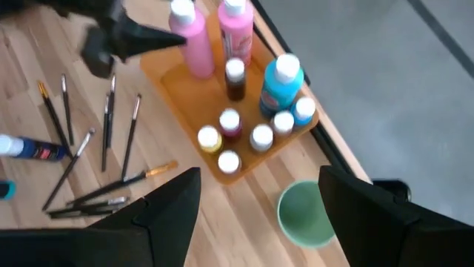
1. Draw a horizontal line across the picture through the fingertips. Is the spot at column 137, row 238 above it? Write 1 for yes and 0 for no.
0.
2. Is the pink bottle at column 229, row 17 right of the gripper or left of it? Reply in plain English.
To grasp the pink bottle at column 229, row 17, the jaws have to slide left.
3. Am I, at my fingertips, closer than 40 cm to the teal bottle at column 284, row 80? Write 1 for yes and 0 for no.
1
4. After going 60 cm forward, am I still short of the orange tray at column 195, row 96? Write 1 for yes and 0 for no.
0
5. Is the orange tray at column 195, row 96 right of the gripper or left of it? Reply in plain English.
Measured against the claw, the orange tray at column 195, row 96 lies left.
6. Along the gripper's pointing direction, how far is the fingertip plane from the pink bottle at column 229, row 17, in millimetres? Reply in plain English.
Measured along the approach axis, the fingertips are short of the pink bottle at column 229, row 17 by 253 mm.
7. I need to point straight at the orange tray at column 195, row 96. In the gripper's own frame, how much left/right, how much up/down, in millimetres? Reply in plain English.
The in-plane displacement from the gripper axis to the orange tray at column 195, row 96 amounts to 97 mm to the left and 37 mm down.
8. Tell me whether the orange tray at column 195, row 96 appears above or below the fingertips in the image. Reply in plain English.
In the image, the orange tray at column 195, row 96 is above the fingertips.
